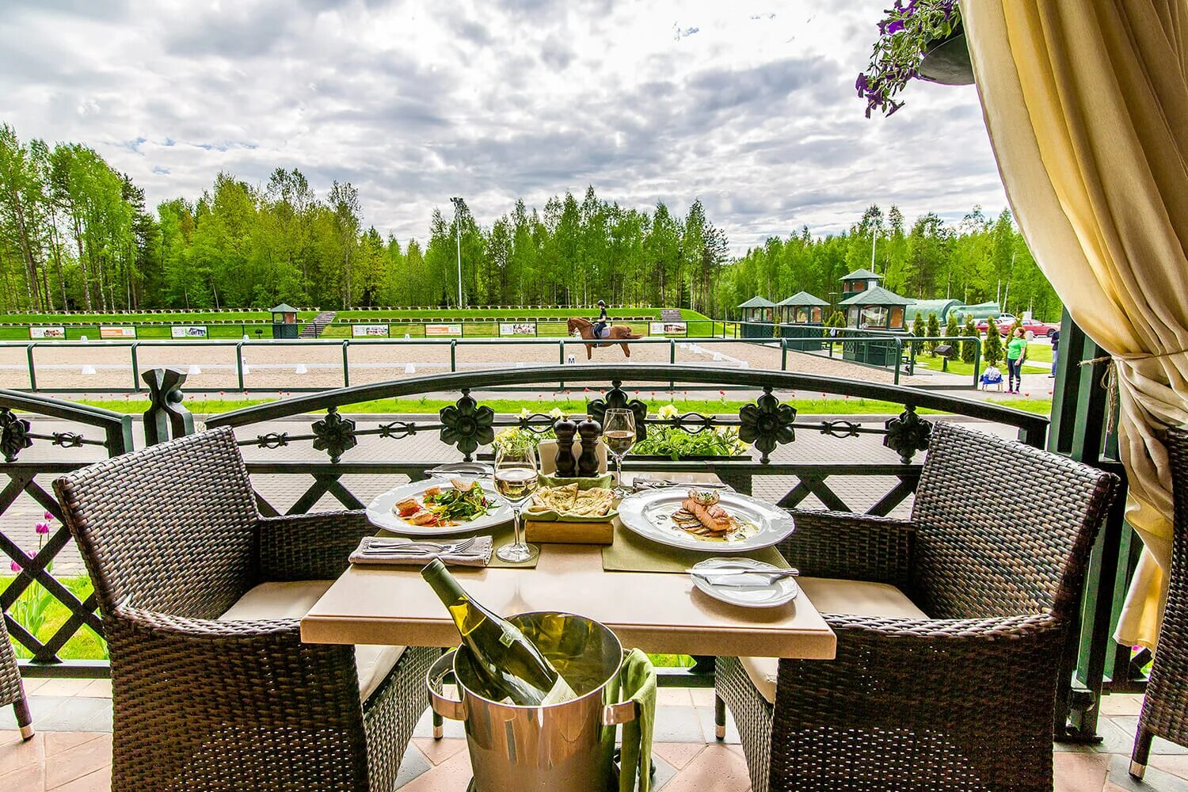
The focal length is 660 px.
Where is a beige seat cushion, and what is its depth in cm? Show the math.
Pixel: (299, 607)
Edge pixels: (252, 590), (390, 668)
Size in pixels = sqrt((390 - 252)^2 + (668 - 590)^2) = 159 px
Real size ≈ 36.4 cm
Distance = focal length * real size / size in pixels = 660 * 36.4 / 159 = 151.1 cm
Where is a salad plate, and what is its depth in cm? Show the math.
Pixel: (439, 508)
Edge pixels: (366, 512), (511, 507)
Size in pixels = sqrt((511 - 366)^2 + (512 - 507)^2) = 145 px
Real size ≈ 30.1 cm
Distance = focal length * real size / size in pixels = 660 * 30.1 / 145 = 137.0 cm
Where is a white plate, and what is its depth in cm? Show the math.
Pixel: (667, 533)
Edge pixels: (619, 513), (793, 527)
Size in pixels = sqrt((793 - 619)^2 + (527 - 513)^2) = 175 px
Real size ≈ 35.3 cm
Distance = focal length * real size / size in pixels = 660 * 35.3 / 175 = 133.1 cm
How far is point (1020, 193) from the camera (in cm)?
157.4
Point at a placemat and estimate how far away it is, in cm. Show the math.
Pixel: (664, 554)
Edge pixels: (603, 552), (788, 564)
Size in pixels = sqrt((788 - 603)^2 + (564 - 552)^2) = 185 px
Real size ≈ 33.8 cm
Distance = focal length * real size / size in pixels = 660 * 33.8 / 185 = 120.6 cm
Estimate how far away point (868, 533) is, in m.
1.611
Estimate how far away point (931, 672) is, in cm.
110.0
